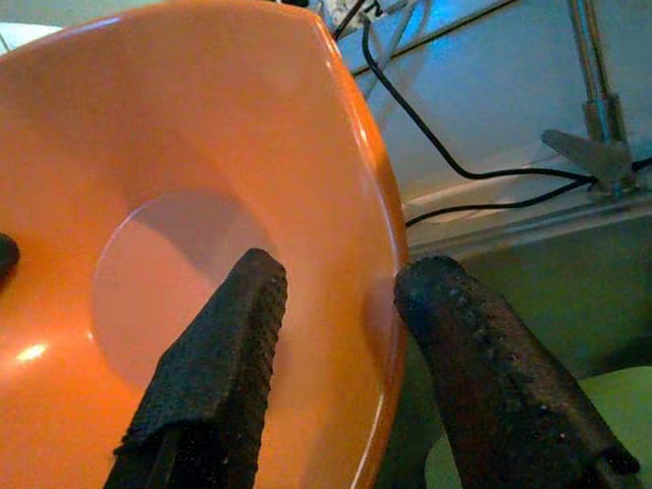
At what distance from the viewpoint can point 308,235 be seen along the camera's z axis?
0.146 metres

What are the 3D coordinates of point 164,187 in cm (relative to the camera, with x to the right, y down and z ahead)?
(-7.8, -2.4, 19.5)

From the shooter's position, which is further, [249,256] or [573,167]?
[573,167]

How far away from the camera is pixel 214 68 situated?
5.99 inches

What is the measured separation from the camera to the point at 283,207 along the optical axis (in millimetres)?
160

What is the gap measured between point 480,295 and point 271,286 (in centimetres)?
4.3

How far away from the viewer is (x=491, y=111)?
0.430 metres

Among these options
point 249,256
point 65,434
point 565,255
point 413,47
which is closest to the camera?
point 249,256

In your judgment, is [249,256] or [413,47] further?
[413,47]

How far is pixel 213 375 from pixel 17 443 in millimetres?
164

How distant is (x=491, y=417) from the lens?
0.063 meters

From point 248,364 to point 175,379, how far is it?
0.037 feet

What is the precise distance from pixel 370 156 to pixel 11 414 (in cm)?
18.3

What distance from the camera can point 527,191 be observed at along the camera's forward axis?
1.437 feet

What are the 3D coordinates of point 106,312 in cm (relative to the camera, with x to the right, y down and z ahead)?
(-10.5, 3.5, 19.4)

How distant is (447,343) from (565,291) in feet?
1.185

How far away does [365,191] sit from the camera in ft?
0.389

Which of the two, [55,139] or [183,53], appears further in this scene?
[55,139]

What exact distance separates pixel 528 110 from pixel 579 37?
3.23 inches

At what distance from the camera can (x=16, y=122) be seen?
17.7 cm

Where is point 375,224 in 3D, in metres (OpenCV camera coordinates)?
(0.014, -0.004, 0.116)

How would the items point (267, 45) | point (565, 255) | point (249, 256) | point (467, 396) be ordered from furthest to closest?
point (565, 255) → point (267, 45) → point (249, 256) → point (467, 396)

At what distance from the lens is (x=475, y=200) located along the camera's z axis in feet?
1.525
